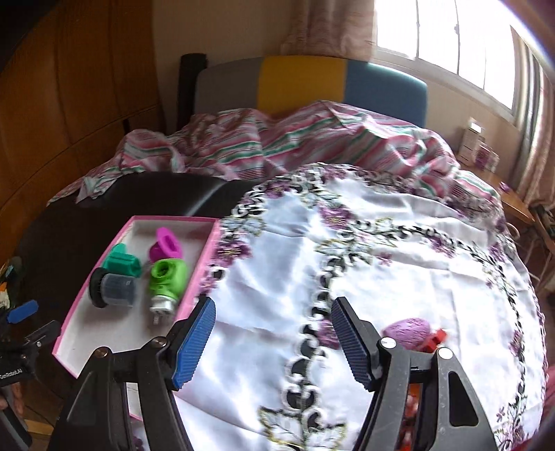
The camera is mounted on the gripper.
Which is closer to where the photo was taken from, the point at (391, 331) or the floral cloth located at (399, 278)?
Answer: The point at (391, 331)
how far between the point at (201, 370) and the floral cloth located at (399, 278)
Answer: Around 301 millimeters
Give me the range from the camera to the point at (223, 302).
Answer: Around 259 millimeters
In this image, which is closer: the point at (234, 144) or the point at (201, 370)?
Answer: The point at (201, 370)
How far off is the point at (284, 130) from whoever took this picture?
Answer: Around 644 millimeters
